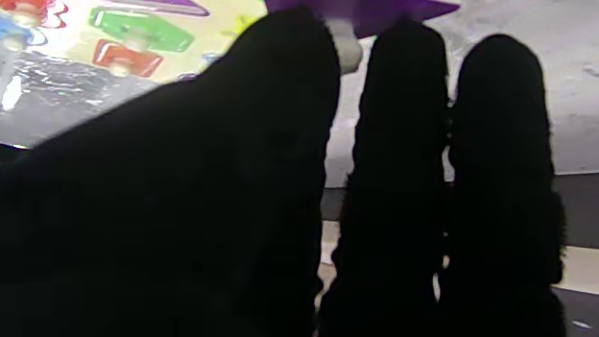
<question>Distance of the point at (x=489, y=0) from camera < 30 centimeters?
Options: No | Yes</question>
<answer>Yes</answer>
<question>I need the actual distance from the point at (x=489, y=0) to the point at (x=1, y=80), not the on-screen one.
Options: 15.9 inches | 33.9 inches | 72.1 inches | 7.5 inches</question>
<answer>15.9 inches</answer>
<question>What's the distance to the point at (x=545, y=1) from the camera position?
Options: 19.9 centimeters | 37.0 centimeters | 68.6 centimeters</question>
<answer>19.9 centimeters</answer>
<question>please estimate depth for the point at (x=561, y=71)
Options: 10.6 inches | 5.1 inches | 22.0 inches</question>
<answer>10.6 inches</answer>
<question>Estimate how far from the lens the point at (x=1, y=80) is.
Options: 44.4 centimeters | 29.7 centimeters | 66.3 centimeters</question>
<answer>44.4 centimeters</answer>
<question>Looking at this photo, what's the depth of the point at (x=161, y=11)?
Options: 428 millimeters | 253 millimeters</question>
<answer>253 millimeters</answer>
